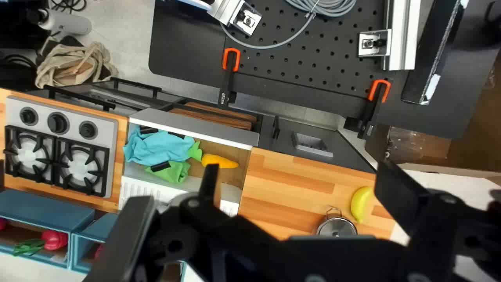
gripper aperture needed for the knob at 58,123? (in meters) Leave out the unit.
0.050
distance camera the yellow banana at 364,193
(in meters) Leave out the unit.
0.708
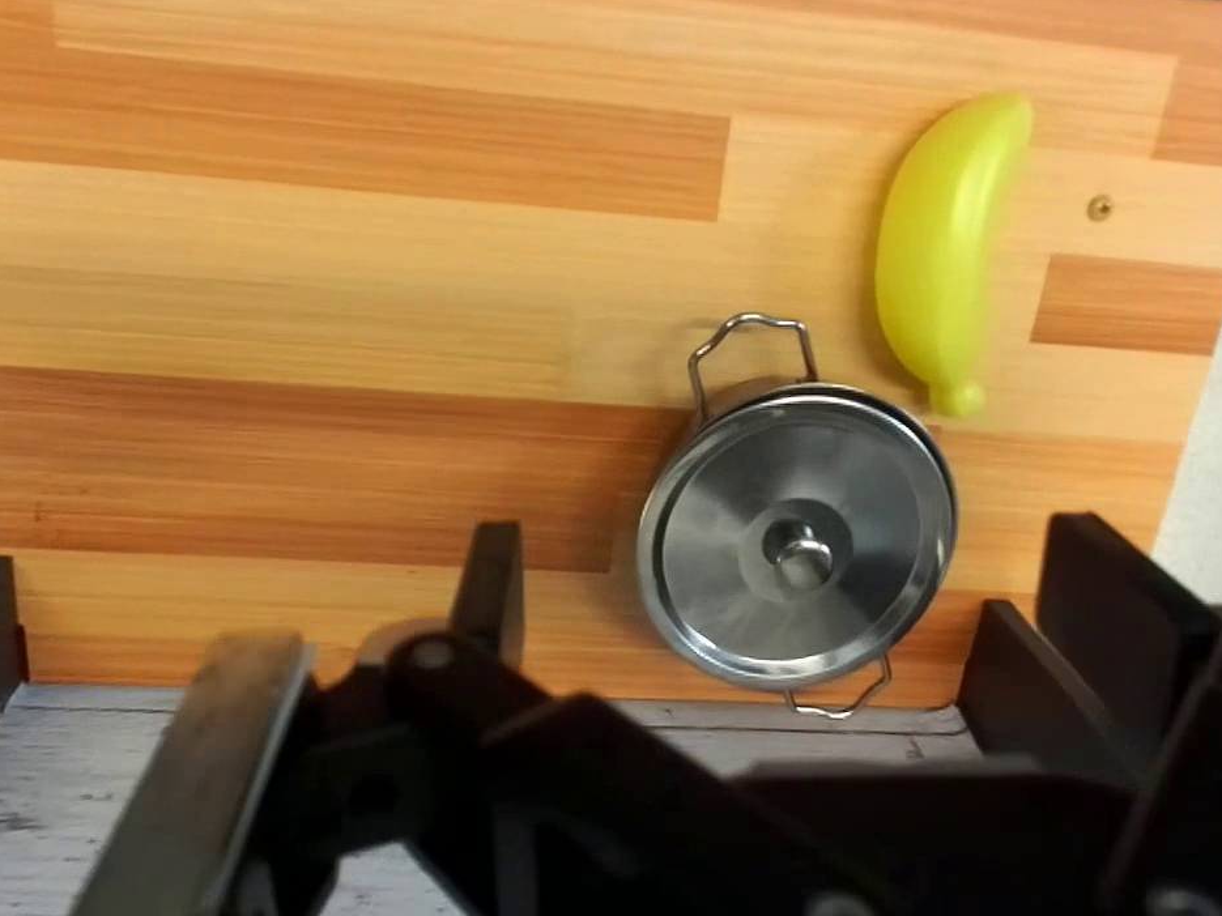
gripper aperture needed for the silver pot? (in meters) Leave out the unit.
0.098
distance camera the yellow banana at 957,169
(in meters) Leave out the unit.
0.272
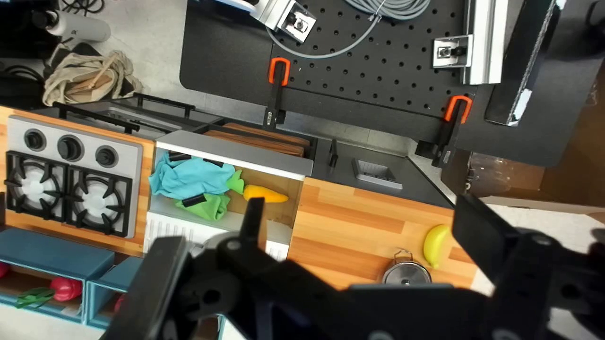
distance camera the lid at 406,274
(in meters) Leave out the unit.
0.739
